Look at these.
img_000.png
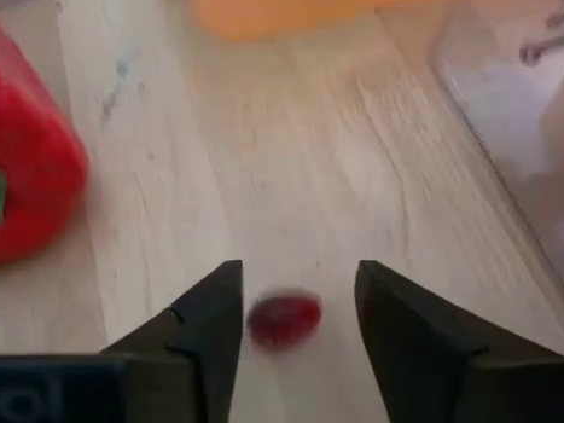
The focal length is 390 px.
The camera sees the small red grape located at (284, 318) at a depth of 119 millimetres.
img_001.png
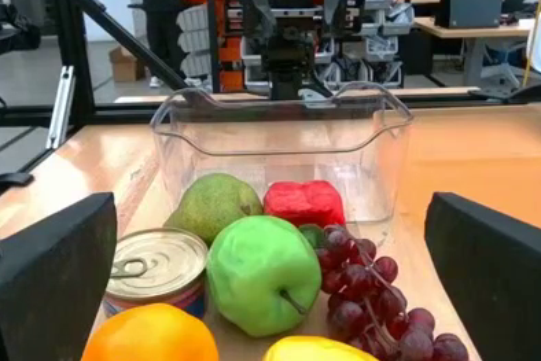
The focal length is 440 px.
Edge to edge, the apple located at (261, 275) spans 76 millimetres.
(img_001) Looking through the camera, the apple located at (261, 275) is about 275 millimetres away.
